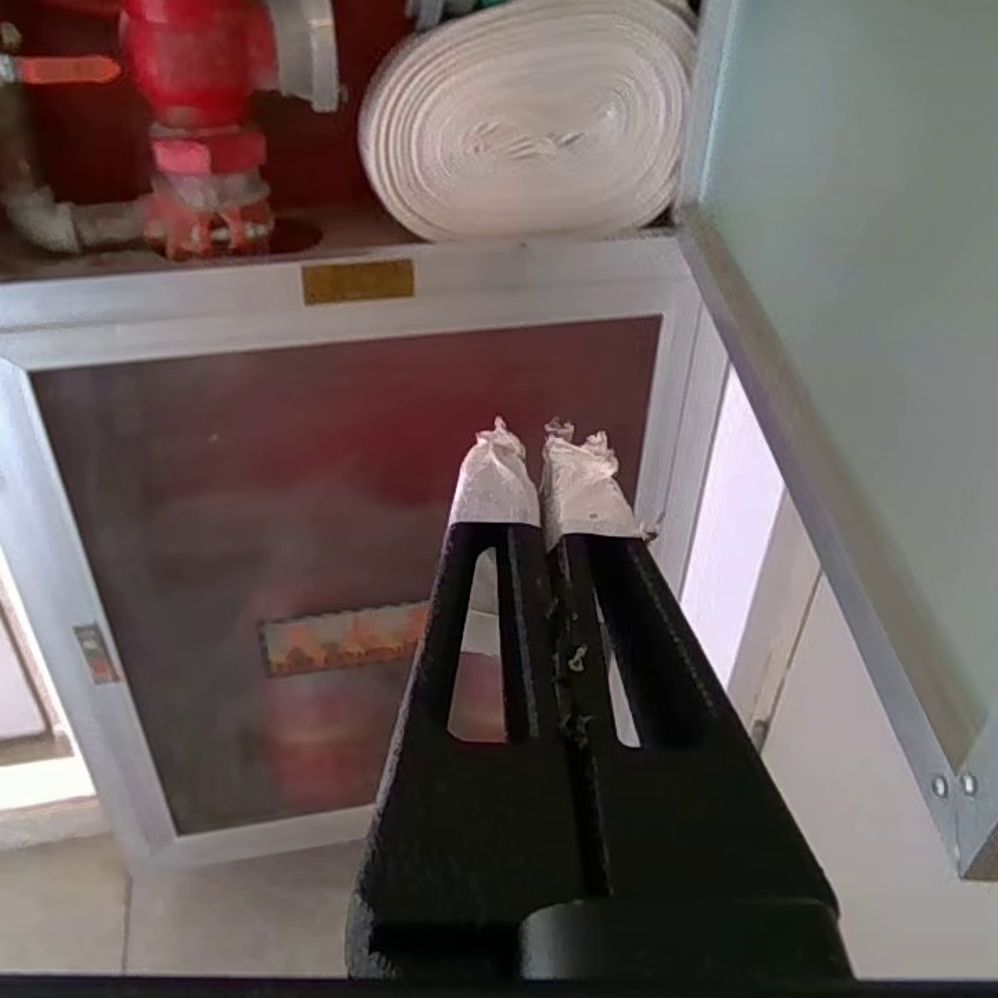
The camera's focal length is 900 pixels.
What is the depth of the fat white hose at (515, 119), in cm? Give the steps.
True size ≈ 26.8 cm
Endpoints: (360, 123), (684, 115)
Size in the image = sqrt((684 - 360)^2 + (123 - 115)^2) = 324 px
Depth = focal length * true size / size in the image = 900 * 26.8 / 324 = 74.4 cm
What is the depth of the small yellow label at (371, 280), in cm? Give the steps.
True size ≈ 9.3 cm
Endpoints: (303, 285), (413, 278)
Size in the image = sqrt((413 - 303)^2 + (285 - 278)^2) = 110 px
Depth = focal length * true size / size in the image = 900 * 9.3 / 110 = 76.1 cm
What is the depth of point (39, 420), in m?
0.767
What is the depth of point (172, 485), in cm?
83.5
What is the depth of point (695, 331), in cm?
83.2
